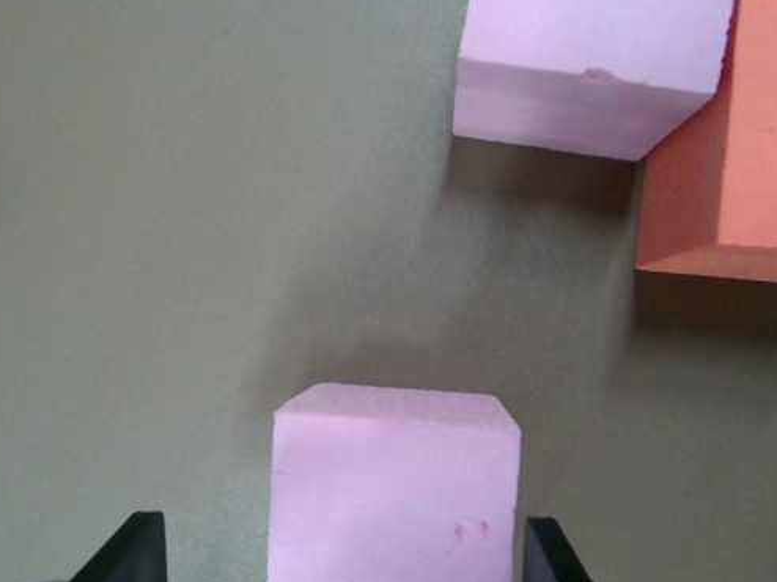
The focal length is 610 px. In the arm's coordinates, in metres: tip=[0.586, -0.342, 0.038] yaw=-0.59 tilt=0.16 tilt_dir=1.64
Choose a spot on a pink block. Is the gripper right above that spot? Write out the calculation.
Pink block: at (395, 483)
Going straight down, the gripper lands at: (345, 548)
Error right in the picture ≈ 0.015 m
Error up in the picture ≈ 0.021 m
Picture right, in the arm's axes = (cos(yaw), sin(yaw)) = (cos(-0.59), sin(-0.59)) = (0.831, -0.556)
Picture up, in the arm's axes = (-sin(yaw), cos(yaw)) = (0.556, 0.831)
Move = error right × picture right + error up × picture up = 0.015 × (0.831, -0.556) + 0.021 × (0.556, 0.831) = (0.024, 0.009) m
Target = tip + move = (0.586, -0.342) + (0.024, 0.009) = (0.610, -0.333) m
Distance to move = √(0.024² + 0.009²) = 0.026 m
Lined up (within 0.02 m)? 0.026 ≥ 0.02, so no
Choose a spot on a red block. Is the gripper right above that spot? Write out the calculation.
Red block: at (765, 189)
Going straight down, the gripper lands at: (345, 548)
Error right in the picture ≈ 0.103 m
Error up in the picture ≈ 0.089 m
Picture right, in the arm's axes = (cos(yaw), sin(yaw)) = (cos(-0.59), sin(-0.59)) = (0.831, -0.556)
Picture up, in the arm's axes = (-sin(yaw), cos(yaw)) = (0.556, 0.831)
Move = error right × picture right + error up × picture up = 0.103 × (0.831, -0.556) + 0.089 × (0.556, 0.831) = (0.135, 0.017) m
Target = tip + move = (0.586, -0.342) + (0.135, 0.017) = (0.721, -0.325) m
Distance to move = √(0.135² + 0.017²) = 0.136 m
Lined up (within 0.02 m)? 0.136 ≥ 0.02, so no
